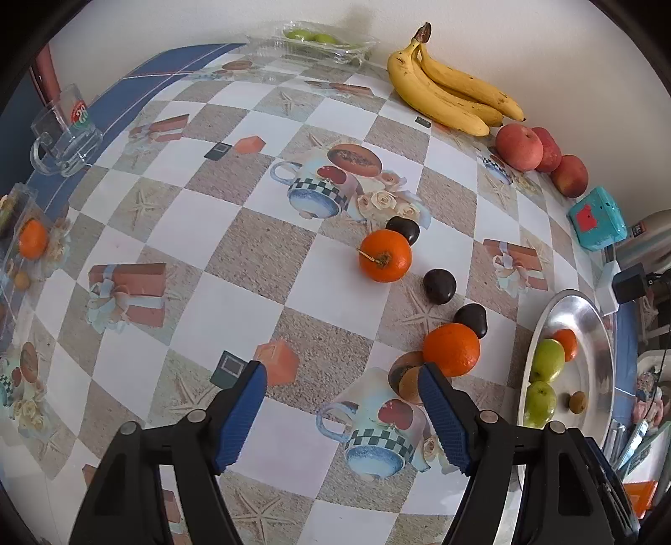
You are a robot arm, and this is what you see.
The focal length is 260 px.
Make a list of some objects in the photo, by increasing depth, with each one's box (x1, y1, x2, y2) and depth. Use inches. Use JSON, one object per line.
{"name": "green fruit", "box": [524, 381, 557, 428], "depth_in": 5.7}
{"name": "orange fruit", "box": [422, 323, 480, 377], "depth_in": 6.0}
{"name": "green fruit", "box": [529, 339, 565, 383], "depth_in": 6.4}
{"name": "orange fruit", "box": [359, 229, 412, 283], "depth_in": 6.4}
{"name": "red peach", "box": [495, 123, 544, 171], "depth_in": 9.5}
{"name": "yellow banana bunch", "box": [388, 23, 489, 136], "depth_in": 10.1}
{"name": "yellow banana bunch", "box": [412, 48, 503, 127], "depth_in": 10.3}

